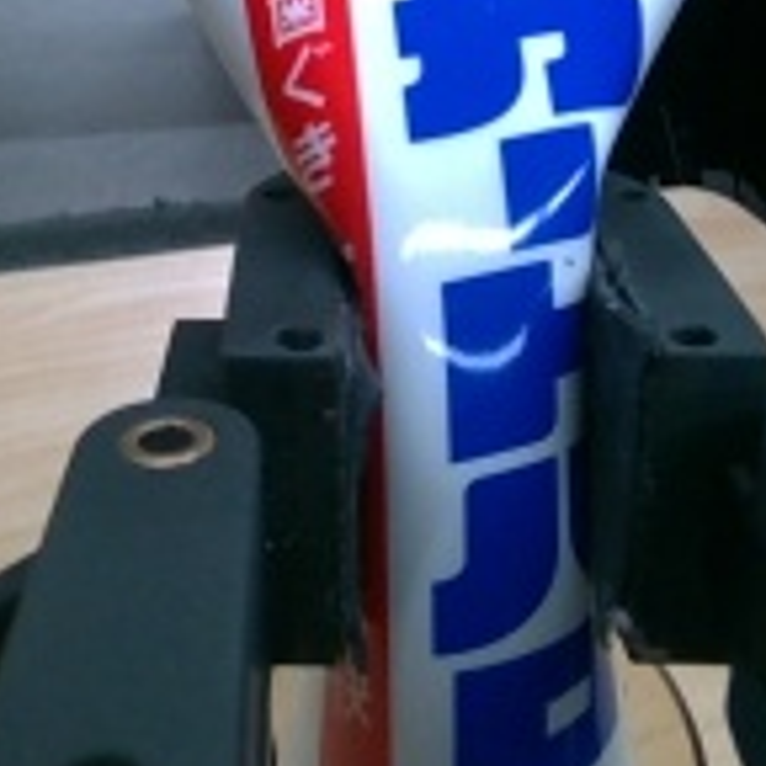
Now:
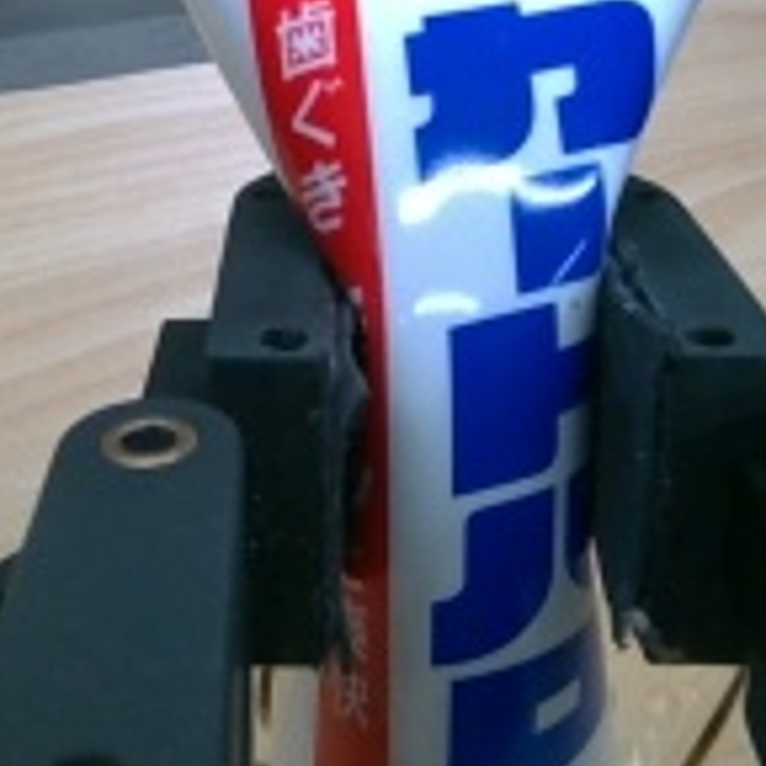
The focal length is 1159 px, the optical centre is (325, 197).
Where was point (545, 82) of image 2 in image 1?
moved
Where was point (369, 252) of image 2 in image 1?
moved
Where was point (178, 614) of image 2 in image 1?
on the gripper
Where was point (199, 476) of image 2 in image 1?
on the gripper
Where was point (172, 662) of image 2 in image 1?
on the gripper
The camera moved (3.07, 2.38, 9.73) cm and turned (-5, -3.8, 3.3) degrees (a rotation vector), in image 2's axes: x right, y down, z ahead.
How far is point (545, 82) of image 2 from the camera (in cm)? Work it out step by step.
Match in image 1: it moved, so can't triangulate
Depth ≈ 8.4 cm
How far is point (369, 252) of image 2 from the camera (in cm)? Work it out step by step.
Match in image 1: it moved, so can't triangulate
Depth ≈ 8.5 cm
